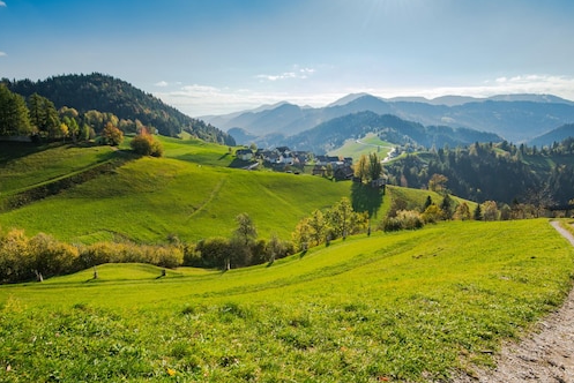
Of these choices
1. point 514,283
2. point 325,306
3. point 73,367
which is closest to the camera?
point 73,367

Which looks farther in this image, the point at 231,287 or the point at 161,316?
the point at 231,287

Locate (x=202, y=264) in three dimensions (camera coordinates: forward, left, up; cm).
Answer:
(8170, 2141, -1884)

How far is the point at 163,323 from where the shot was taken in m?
15.3

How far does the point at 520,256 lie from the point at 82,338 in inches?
1461

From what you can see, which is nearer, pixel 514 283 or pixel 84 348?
pixel 84 348

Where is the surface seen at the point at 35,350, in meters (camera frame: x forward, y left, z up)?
(11.25, 8.59, -5.44)

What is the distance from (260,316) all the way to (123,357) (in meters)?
6.50

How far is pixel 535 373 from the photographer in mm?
12236

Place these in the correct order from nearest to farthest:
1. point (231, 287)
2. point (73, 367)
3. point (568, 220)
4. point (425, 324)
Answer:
point (73, 367) < point (425, 324) < point (231, 287) < point (568, 220)

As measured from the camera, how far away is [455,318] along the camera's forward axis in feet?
52.6

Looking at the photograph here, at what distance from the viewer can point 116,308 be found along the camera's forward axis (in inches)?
688

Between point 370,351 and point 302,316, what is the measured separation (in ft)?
14.1

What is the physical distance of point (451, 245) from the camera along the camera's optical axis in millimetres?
44051

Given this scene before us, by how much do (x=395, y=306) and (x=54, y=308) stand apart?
1785 centimetres

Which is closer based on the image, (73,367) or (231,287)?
(73,367)

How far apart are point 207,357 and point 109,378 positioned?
10.6 ft

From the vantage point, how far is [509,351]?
13.6 metres

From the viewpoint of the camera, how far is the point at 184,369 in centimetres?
1121

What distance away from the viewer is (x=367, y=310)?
55.9ft

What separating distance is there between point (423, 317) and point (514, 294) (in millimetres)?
8131

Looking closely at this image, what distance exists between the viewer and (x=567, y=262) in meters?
27.6

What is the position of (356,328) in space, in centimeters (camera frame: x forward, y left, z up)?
(1500, -331, -647)
